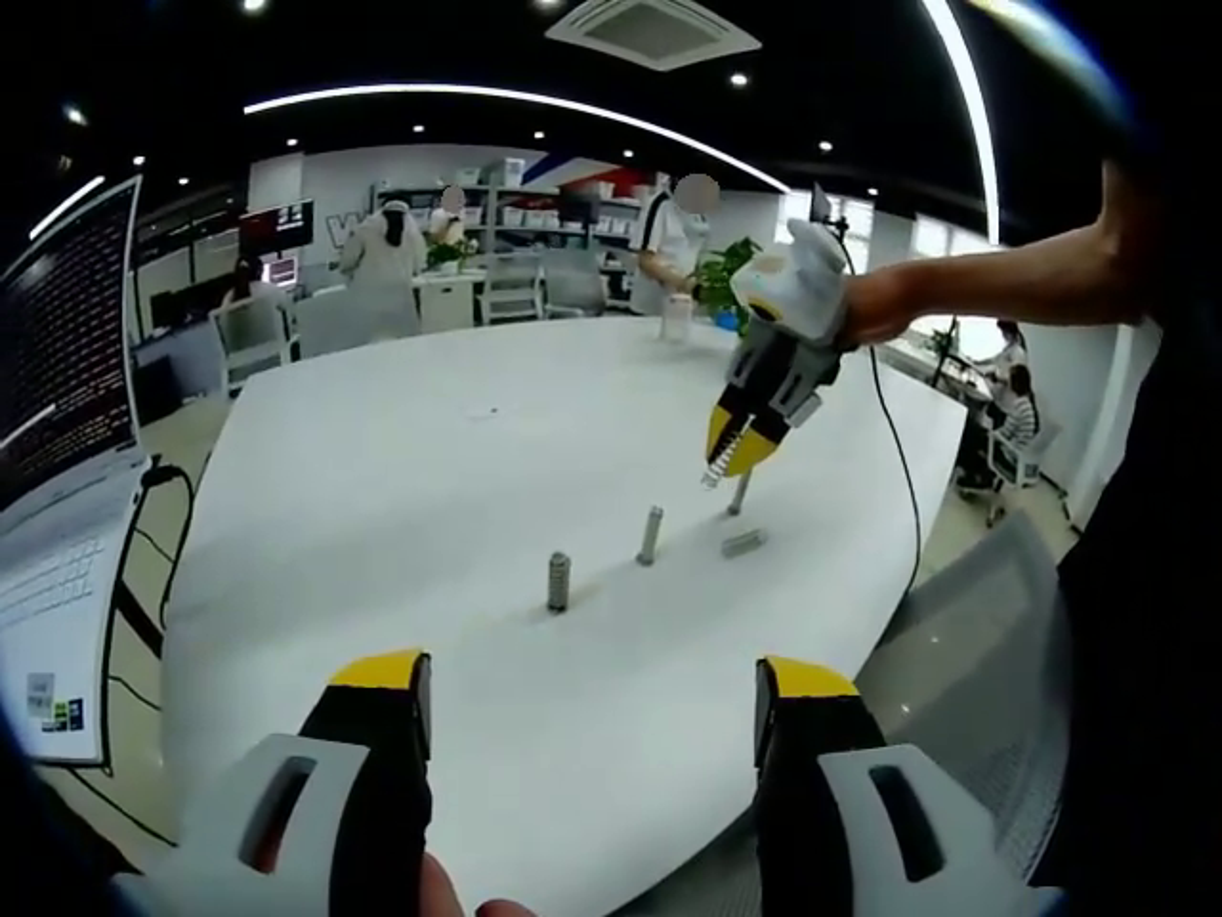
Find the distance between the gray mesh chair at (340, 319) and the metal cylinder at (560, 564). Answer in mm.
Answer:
Best guess: 1189 mm.
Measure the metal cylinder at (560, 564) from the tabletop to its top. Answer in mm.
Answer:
It stands 56 mm high.
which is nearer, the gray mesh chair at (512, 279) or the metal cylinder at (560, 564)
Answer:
The closer one is the metal cylinder.
